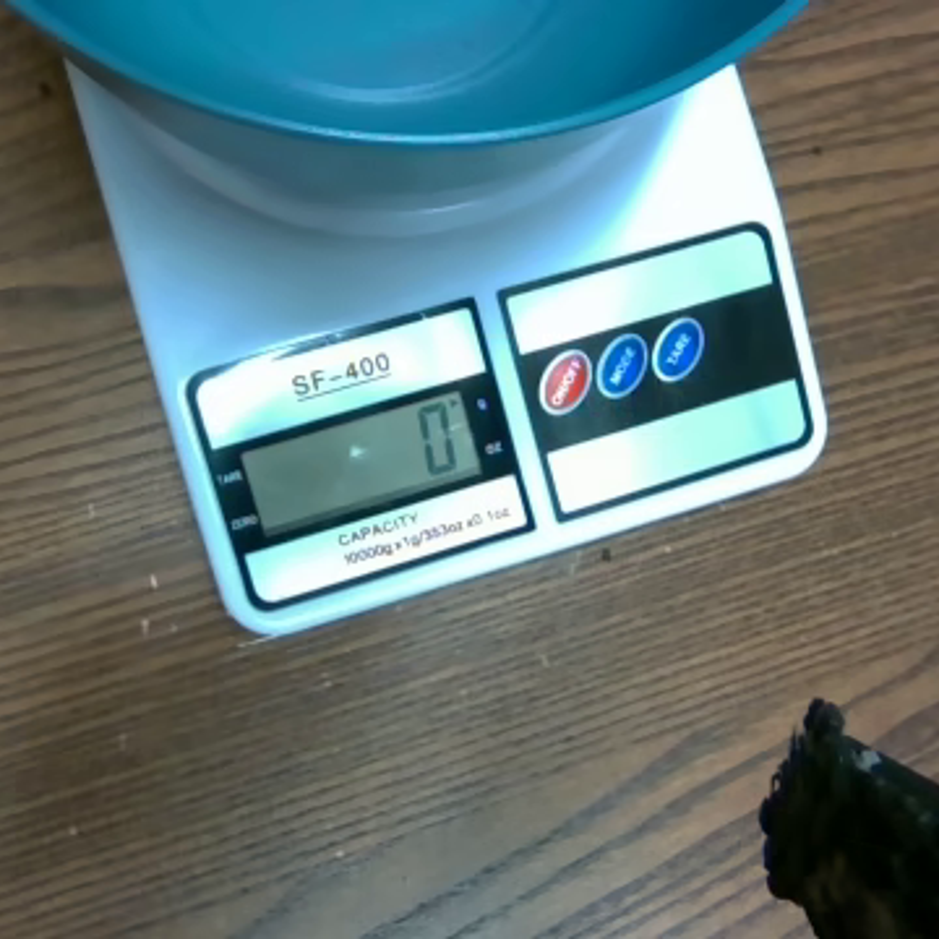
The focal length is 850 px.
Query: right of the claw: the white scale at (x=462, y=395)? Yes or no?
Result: yes
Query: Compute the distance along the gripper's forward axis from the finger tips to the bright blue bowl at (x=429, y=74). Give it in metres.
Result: 0.14 metres
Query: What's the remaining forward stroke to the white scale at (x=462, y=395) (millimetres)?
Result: 113 millimetres
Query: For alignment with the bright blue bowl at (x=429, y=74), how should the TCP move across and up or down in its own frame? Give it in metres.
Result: right 0.01 metres, up 0.07 metres
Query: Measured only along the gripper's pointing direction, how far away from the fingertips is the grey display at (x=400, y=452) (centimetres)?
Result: 11 centimetres
